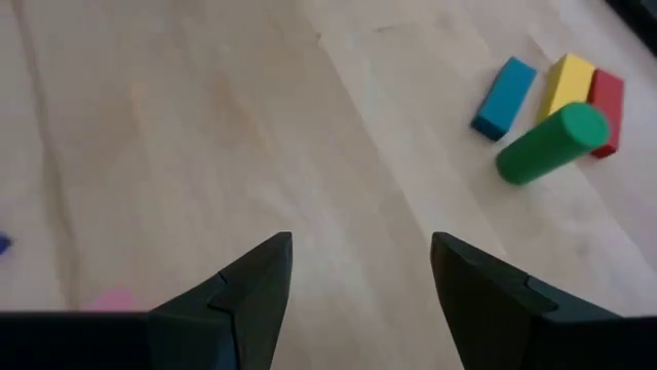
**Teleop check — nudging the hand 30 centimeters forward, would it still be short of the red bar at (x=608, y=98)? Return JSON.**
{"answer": false}

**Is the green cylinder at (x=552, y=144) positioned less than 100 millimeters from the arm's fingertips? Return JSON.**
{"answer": false}

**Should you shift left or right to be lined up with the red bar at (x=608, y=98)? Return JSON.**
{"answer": "right"}

